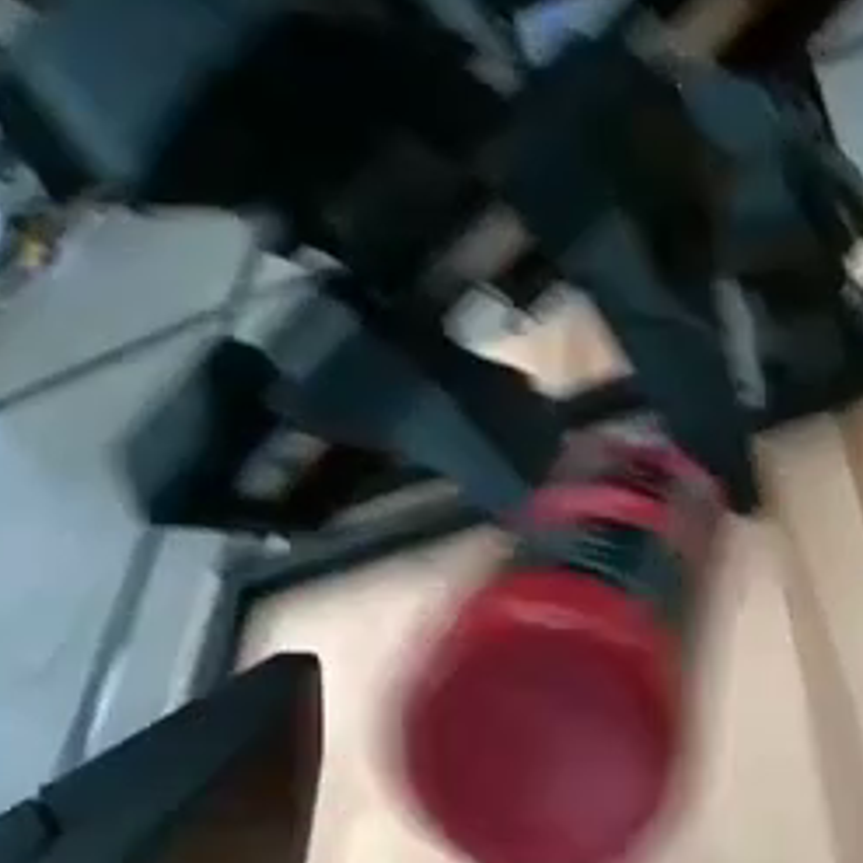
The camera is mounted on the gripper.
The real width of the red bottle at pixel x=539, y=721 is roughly 2.7 centimetres.
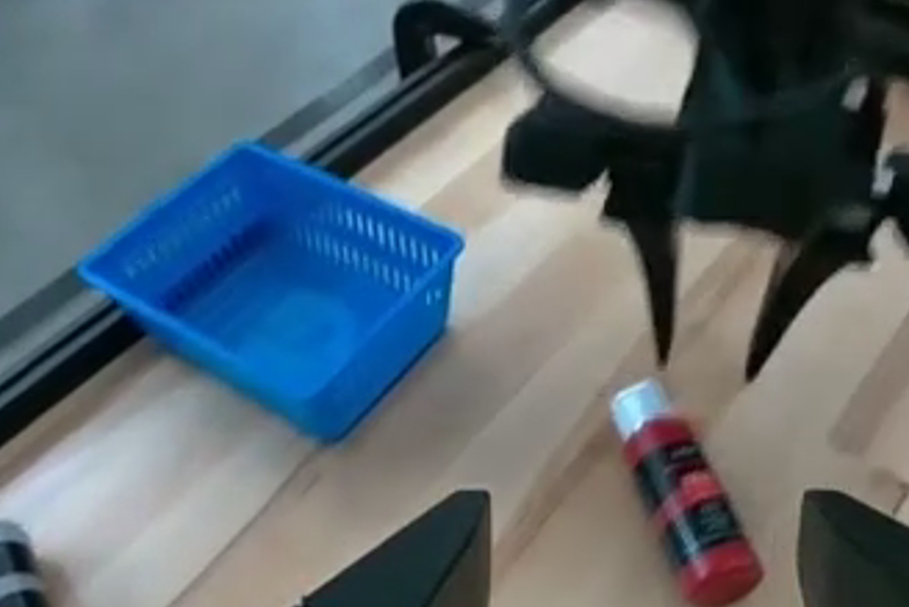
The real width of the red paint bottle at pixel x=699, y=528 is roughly 2.9 centimetres.
